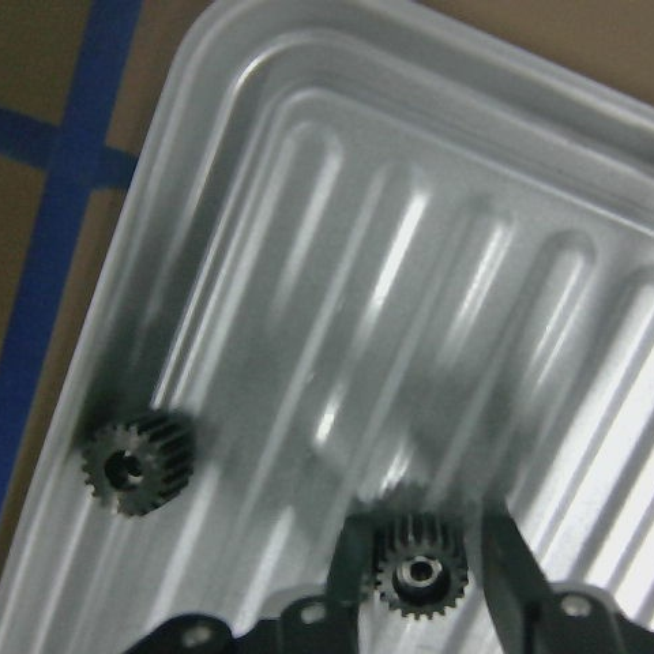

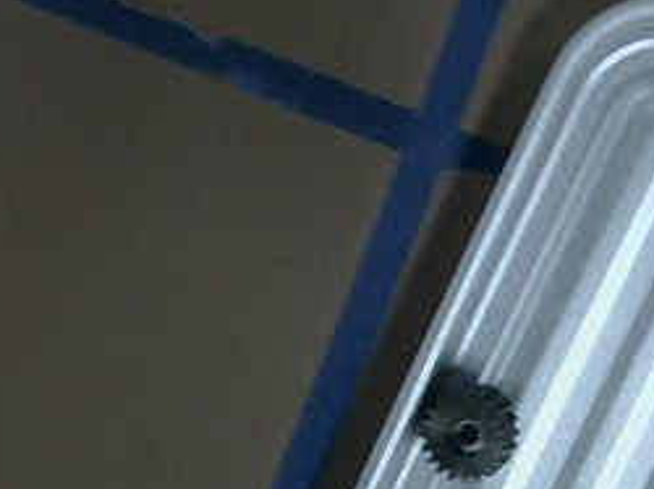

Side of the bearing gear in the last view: right.
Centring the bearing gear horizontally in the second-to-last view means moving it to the right.
